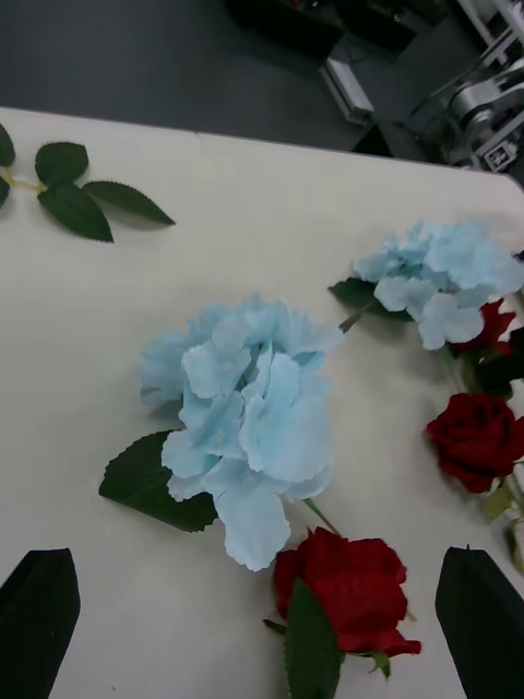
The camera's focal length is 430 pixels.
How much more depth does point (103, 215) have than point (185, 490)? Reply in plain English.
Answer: 0.127 m behind.
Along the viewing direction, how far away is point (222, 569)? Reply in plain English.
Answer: 0.268 m or so.
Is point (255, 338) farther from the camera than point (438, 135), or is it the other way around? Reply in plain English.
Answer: Point (438, 135), by depth.
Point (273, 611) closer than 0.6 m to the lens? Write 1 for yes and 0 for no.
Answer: 1
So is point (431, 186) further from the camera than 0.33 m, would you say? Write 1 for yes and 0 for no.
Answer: 1
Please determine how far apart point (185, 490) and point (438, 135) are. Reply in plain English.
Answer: It's about 2.468 m.
